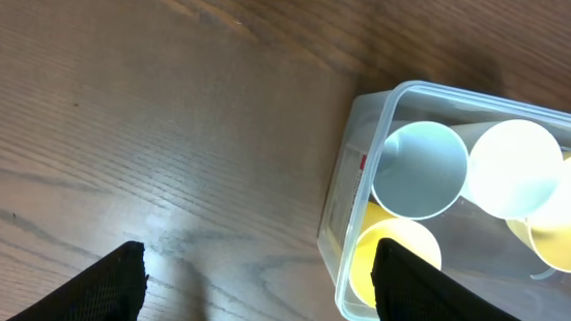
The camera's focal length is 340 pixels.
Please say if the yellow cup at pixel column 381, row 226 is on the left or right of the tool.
Right for the yellow cup at pixel column 381, row 226.
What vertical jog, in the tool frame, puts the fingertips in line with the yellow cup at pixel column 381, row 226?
It's 120 millimetres down in the gripper's frame.
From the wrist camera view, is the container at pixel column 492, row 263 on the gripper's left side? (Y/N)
N
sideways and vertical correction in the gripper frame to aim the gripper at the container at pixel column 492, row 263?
Move 267 millimetres right and 216 millimetres down.
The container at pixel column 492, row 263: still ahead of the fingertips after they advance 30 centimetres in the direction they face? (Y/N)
N
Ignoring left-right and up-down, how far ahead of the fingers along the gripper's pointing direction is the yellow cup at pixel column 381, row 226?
152 millimetres in the pointing direction.
